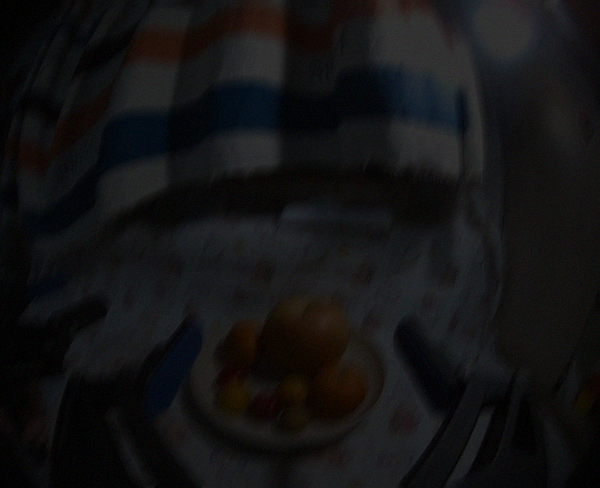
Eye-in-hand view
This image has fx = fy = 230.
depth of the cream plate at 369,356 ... 23.2 centimeters
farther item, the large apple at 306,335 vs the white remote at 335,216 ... the white remote
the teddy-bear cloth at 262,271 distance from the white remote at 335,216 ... 11.7 centimeters
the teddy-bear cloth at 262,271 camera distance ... 29.9 centimeters
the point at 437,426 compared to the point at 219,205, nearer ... the point at 437,426
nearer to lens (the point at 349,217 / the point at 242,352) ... the point at 242,352
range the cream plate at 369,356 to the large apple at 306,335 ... 9.5 centimeters
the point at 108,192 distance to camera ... 17.6 centimeters
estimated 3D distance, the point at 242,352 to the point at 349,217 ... 19.1 centimeters
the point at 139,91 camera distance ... 17.1 centimeters
